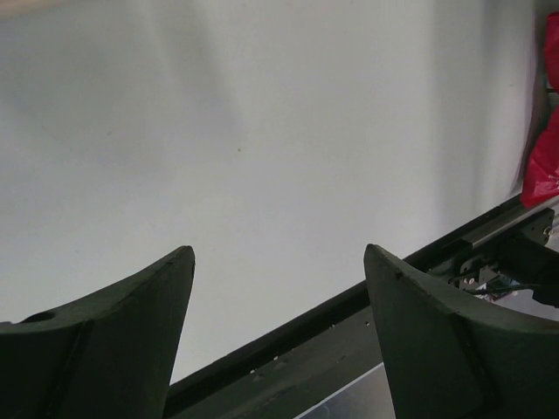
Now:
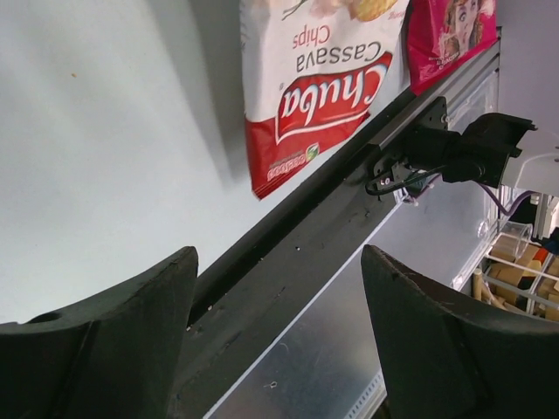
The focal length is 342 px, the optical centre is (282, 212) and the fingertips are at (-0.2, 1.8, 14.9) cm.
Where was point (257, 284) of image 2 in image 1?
[322, 347]
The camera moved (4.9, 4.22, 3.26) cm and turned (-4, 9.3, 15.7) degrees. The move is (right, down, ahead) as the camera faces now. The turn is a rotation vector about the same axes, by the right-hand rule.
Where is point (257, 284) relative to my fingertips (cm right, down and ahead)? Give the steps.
Same point in image 1: (322, 347)
Lens distortion: small
With the camera's turn undone = (322, 347) rotated by (4, -9.3, -15.7) degrees = (297, 311)
Parallax in x = 297 - 257 = 40 px
Pixels from centre = 297 - 282 = 15 px
Depth = (focal length · move right - pixels from centre · move ahead) / parallax = (342 · 4.9 - 15 · 3.26) / 40 = (1675.8 - 48.9) / 40 = 1626.9 / 40 = 40.7 cm
Right of the camera = (x - centre x) · depth / focal length = (257 - 282) · 40.7 / 342 = -3.0 cm
Down from the camera = (y - centre y) · depth / focal length = (284 - 212) · 40.7 / 342 = 8.6 cm
From the fingertips = (right, down, depth) - fingertips = (-3.0, 8.6, 40.7) - (-0.2, 1.8, 14.9) = (-2.8, 6.8, 25.8) cm
Between the fingers? no
